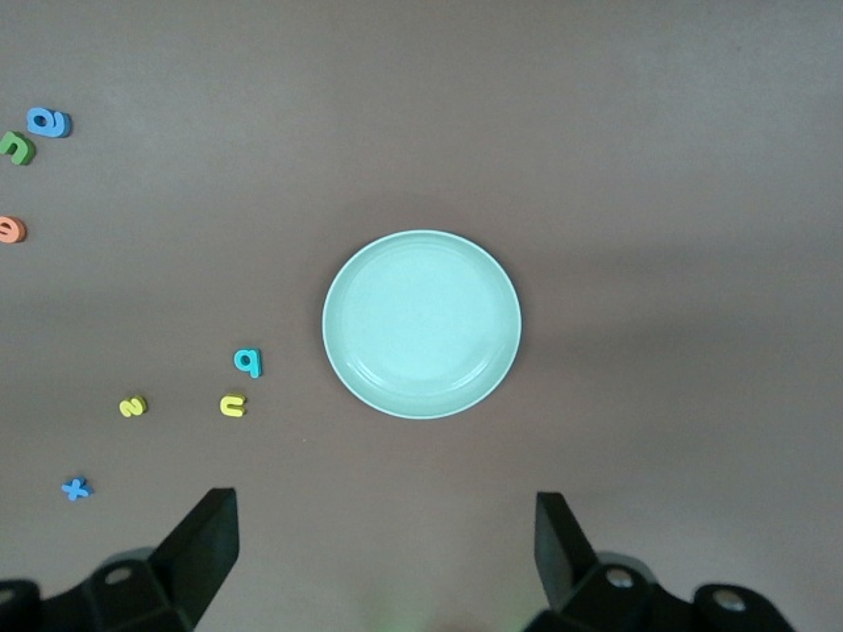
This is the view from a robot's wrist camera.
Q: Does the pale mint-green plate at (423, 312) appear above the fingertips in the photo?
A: yes
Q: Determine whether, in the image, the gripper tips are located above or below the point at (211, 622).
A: above
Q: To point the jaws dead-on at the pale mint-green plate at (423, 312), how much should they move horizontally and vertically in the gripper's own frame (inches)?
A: right by 0.5 / up by 0.9
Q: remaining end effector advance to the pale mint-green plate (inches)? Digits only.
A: 14.5
